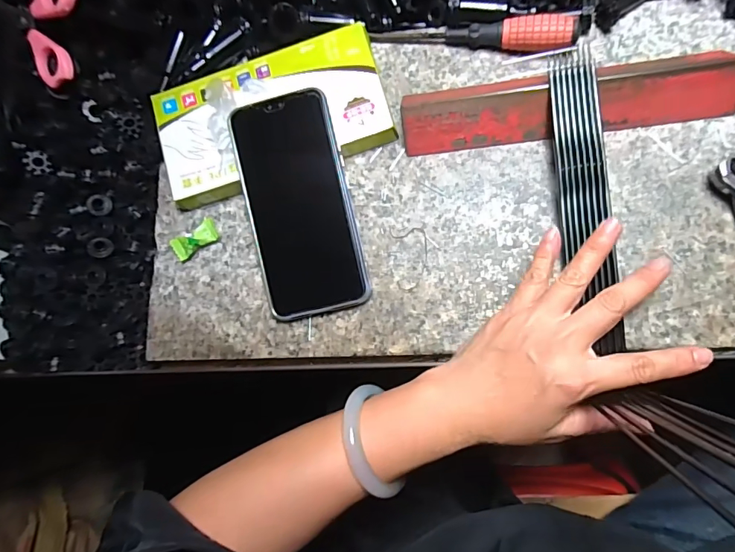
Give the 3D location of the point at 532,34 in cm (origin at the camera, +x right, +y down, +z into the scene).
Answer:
(12.1, -17.5, 32.8)

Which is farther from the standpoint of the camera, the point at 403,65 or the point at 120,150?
the point at 120,150

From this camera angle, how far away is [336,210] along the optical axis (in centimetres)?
32.8

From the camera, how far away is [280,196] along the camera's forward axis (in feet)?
1.121

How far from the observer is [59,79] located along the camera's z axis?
1.307 ft

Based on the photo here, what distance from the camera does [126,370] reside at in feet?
1.251

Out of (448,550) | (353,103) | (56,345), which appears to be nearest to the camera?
(448,550)

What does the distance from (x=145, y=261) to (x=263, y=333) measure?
0.126m

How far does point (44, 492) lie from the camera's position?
40.15 inches

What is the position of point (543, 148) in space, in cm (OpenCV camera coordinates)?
(13.0, -9.3, 32.5)

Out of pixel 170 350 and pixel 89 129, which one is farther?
pixel 89 129

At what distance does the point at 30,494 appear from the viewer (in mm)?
993

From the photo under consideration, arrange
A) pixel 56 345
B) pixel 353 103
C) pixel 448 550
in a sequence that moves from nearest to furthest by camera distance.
1. pixel 448 550
2. pixel 353 103
3. pixel 56 345

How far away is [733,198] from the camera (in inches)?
10.90

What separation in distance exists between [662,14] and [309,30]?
0.884ft

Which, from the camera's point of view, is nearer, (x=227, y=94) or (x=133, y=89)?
(x=227, y=94)

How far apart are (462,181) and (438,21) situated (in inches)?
5.30

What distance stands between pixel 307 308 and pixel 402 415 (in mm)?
110

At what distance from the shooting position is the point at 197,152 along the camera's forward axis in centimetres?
37.3

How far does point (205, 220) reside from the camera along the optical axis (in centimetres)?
37.7

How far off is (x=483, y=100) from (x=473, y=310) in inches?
5.83

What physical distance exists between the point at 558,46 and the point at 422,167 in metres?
0.130

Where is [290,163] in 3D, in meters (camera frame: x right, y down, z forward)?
(-0.053, -0.080, 0.341)
